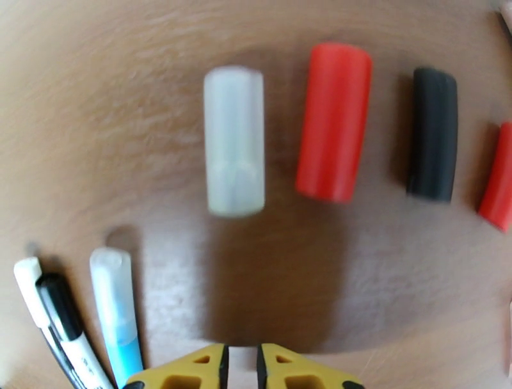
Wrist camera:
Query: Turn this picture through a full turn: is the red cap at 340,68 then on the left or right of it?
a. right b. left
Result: a. right
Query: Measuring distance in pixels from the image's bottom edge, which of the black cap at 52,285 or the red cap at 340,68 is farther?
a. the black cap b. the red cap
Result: b. the red cap
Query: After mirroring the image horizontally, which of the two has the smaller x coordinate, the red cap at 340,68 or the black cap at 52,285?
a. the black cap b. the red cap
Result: b. the red cap
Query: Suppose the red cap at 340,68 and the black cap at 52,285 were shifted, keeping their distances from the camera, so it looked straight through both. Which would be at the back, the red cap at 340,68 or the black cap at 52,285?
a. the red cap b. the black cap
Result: b. the black cap
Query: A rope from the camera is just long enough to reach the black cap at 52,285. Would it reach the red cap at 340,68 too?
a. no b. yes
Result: b. yes
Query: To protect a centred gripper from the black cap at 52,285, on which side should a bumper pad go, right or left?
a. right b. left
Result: b. left
